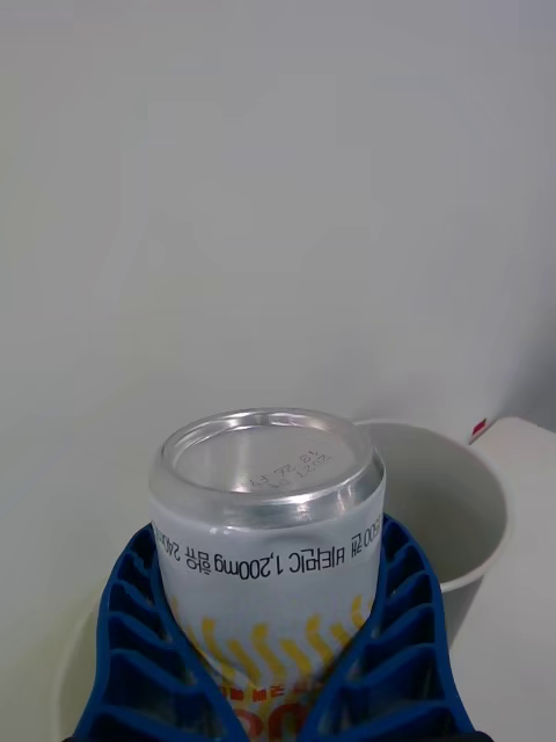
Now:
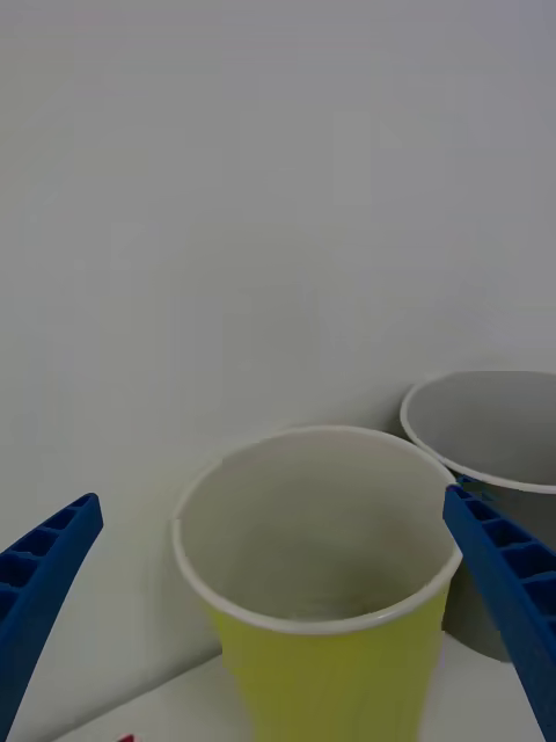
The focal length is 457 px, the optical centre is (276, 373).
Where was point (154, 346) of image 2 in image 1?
out of view
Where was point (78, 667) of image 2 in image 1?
out of view
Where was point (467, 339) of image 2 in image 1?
[335, 407]
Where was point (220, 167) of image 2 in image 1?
[35, 323]
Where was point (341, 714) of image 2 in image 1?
out of view
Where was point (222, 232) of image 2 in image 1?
[52, 390]
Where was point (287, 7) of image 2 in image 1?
[93, 127]
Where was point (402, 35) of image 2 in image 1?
[239, 137]
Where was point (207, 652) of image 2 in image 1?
out of view
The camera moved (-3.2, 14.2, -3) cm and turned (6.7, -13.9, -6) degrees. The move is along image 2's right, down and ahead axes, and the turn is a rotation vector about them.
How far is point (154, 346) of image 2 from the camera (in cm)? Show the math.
In image 1: out of view, so can't triangulate
Depth: about 34.8 cm
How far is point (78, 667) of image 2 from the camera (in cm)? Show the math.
In image 1: out of view, so can't triangulate
Depth: about 40.8 cm
